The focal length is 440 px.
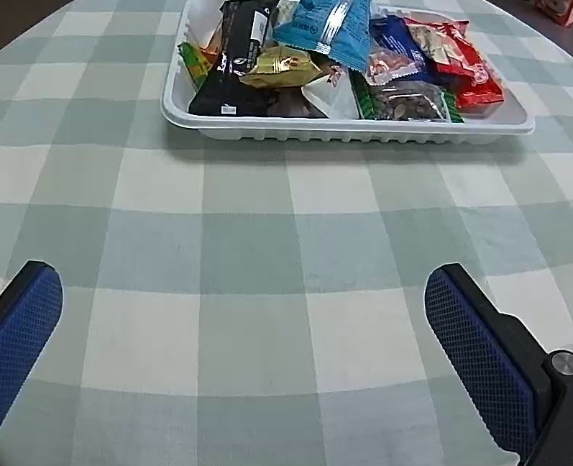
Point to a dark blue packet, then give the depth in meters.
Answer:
[400,40], 0.331 meters

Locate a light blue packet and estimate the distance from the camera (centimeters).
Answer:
[325, 19], 28.5 centimeters

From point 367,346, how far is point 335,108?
159mm

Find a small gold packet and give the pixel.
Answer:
[282,67]

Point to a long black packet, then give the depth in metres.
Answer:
(239, 62), 0.277 metres

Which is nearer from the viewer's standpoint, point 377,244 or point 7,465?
point 7,465

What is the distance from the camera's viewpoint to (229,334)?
0.668ft

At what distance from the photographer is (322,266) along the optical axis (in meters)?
0.233

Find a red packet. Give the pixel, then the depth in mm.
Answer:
(461, 65), 318 mm

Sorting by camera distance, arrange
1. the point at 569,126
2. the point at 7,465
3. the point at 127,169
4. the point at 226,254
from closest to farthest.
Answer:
the point at 7,465
the point at 226,254
the point at 127,169
the point at 569,126

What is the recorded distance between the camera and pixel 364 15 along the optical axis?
29.9cm

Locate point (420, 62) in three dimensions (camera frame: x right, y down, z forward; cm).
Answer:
(10.7, -12.8, 31.6)

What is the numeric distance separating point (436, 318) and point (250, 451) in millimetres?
104

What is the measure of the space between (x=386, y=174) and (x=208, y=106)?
0.410ft

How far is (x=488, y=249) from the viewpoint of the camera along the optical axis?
0.250m

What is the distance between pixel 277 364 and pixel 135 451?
0.242ft

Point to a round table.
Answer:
(185,227)

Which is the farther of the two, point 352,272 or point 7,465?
point 352,272

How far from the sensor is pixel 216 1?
1.199ft

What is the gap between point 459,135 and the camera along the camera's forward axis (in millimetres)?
296

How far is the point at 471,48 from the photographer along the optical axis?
33.8 centimetres

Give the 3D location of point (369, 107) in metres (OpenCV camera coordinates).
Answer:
(0.058, -0.084, 0.292)

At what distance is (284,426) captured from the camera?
17.8cm
